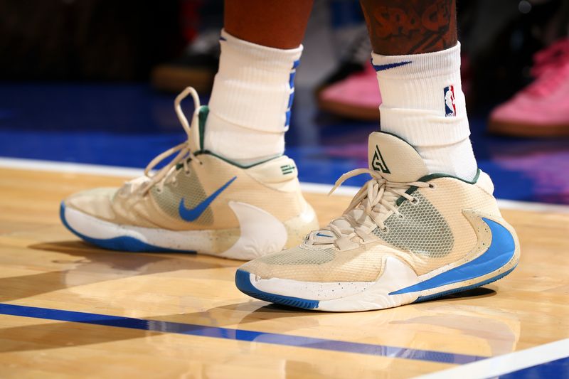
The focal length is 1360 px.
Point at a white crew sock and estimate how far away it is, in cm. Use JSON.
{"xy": [428, 109], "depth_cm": 156.1}
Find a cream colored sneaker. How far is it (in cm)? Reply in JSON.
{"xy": [393, 240], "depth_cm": 158.2}
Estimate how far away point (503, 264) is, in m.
1.599
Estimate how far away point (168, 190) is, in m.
1.830
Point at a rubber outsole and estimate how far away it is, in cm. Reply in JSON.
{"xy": [314, 305], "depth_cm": 155.3}
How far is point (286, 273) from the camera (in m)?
1.549
